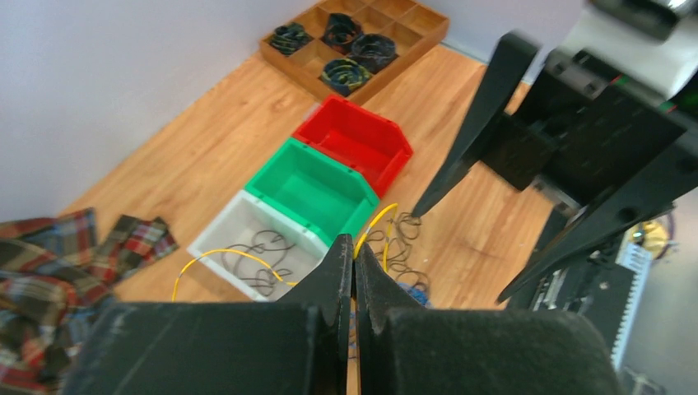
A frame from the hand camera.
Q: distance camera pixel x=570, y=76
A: Roughly 194 millimeters from the viewpoint.
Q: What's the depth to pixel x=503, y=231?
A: Its depth is about 603 millimeters.
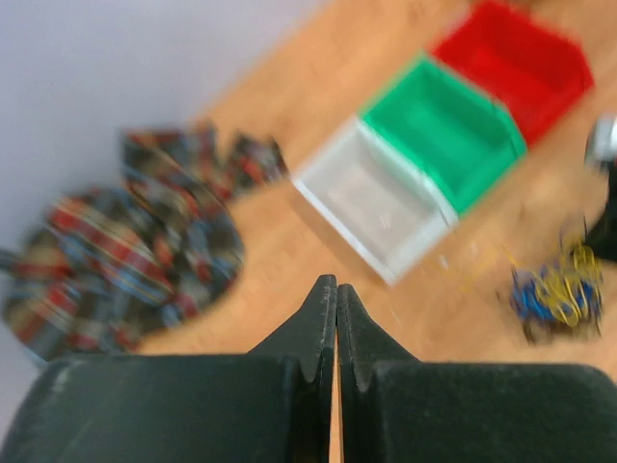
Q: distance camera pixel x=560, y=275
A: Roughly 404 millimeters from the viewpoint.
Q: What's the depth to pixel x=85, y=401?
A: Its depth is about 33 millimeters.
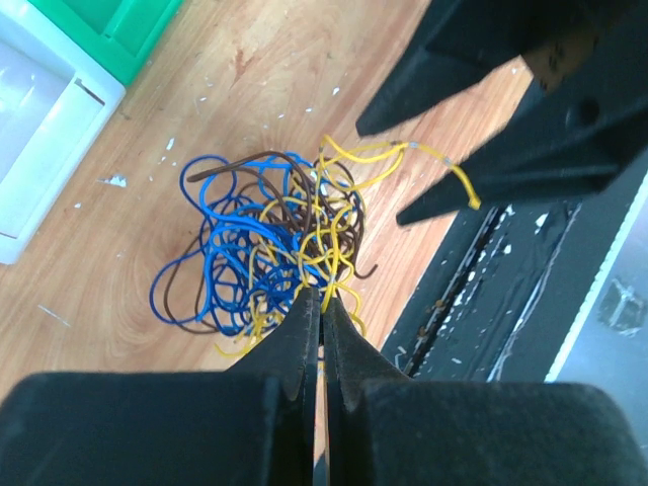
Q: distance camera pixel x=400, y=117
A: Roughly 191 millimeters from the viewpoint.
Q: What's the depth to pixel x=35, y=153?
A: Its depth is about 230 millimeters.
